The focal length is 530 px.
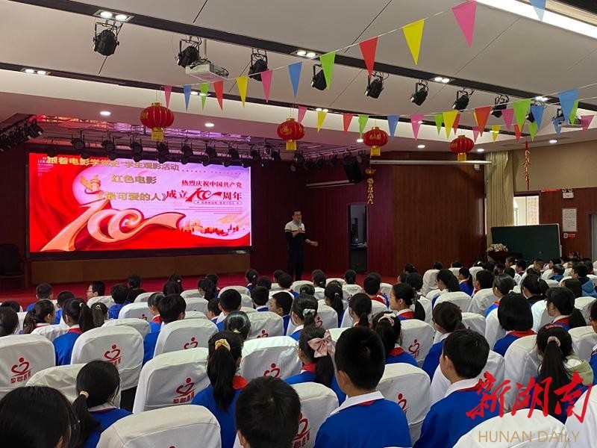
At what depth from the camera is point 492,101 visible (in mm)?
8344

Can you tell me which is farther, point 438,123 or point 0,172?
point 0,172

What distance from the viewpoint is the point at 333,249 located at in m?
13.9

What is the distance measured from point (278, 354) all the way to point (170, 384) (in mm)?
622

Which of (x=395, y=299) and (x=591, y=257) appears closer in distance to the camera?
(x=395, y=299)

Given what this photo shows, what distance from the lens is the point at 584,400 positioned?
1.73 m

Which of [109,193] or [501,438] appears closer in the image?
[501,438]

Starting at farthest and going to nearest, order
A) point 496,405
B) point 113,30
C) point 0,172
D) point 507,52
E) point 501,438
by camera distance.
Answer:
point 0,172 → point 507,52 → point 113,30 → point 496,405 → point 501,438

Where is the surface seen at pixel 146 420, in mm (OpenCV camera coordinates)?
(-461, 595, 1596)

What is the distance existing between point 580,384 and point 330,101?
6165mm

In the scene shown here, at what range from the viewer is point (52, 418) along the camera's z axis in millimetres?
1251

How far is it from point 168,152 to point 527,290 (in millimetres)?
7650

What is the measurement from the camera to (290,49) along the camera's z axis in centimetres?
568

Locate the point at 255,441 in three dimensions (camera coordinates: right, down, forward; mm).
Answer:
(-116, 590, 1425)

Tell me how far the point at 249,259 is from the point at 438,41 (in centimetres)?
842

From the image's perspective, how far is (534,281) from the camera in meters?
4.65

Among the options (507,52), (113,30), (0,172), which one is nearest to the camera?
(113,30)

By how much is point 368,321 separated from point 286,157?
10.5 m

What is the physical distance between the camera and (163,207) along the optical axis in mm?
11703

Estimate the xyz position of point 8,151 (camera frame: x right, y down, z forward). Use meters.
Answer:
(-5.82, -1.46, 10.55)

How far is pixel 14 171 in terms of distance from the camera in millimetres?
10680

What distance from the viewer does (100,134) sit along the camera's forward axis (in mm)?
10398

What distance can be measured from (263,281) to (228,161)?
6271 mm
